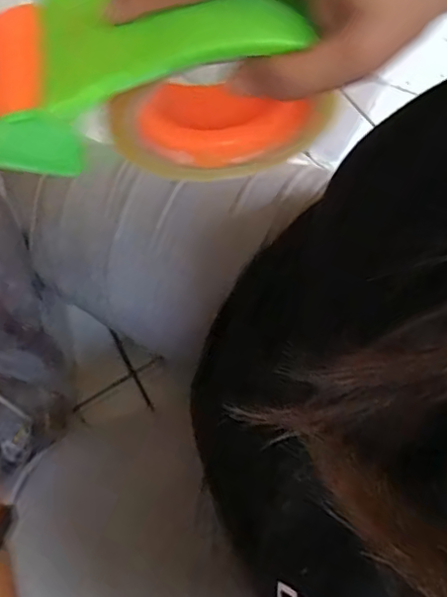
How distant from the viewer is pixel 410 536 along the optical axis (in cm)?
17.0

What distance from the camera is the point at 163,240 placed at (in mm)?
444

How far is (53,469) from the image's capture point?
411 mm

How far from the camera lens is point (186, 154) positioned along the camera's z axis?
257 millimetres

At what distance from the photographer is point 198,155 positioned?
0.26 meters

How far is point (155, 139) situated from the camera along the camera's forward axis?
9.62 inches

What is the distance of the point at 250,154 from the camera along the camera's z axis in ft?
0.85

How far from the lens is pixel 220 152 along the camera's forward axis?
0.849ft

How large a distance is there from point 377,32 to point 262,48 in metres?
0.04

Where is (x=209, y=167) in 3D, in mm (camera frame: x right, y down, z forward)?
(-7, -65, 262)

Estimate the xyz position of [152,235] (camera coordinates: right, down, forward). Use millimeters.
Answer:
(-55, -54, 444)

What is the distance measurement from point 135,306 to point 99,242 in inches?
2.55

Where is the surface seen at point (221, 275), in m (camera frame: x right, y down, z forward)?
(-0.001, -0.024, 0.451)

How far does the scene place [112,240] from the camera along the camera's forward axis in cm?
45.7
